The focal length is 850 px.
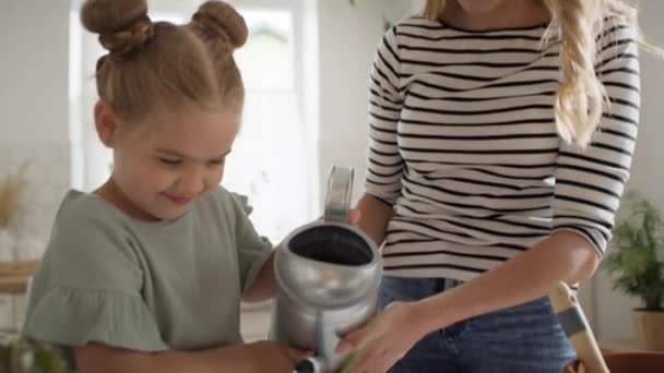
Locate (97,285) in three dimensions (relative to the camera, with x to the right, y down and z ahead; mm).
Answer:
(-202, 85, 729)

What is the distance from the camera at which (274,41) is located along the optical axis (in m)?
3.29

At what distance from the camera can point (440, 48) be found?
1.10 meters

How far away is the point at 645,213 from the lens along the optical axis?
2.74 m

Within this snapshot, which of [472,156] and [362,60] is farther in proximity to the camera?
[362,60]

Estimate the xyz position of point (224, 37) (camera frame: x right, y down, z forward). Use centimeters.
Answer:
(-11, -15, 85)

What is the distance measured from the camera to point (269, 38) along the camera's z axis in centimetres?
329

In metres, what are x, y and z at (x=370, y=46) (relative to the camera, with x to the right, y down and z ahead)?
(0.15, -0.55, 3.30)

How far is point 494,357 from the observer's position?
102cm

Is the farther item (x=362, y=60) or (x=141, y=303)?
(x=362, y=60)

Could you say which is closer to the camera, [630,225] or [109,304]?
[109,304]

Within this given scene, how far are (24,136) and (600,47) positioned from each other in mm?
2510

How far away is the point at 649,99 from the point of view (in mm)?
2893

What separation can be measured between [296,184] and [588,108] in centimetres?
235

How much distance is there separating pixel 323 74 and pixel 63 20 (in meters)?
0.97

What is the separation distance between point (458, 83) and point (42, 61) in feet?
7.65

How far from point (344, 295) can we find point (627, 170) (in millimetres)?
430

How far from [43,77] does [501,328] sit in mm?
2442

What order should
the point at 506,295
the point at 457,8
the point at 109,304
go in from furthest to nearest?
the point at 457,8 → the point at 506,295 → the point at 109,304

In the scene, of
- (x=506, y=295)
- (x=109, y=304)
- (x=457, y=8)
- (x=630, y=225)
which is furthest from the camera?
(x=630, y=225)

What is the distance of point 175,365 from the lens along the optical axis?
0.75m

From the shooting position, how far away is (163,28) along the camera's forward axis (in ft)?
2.68

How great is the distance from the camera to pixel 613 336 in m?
2.98
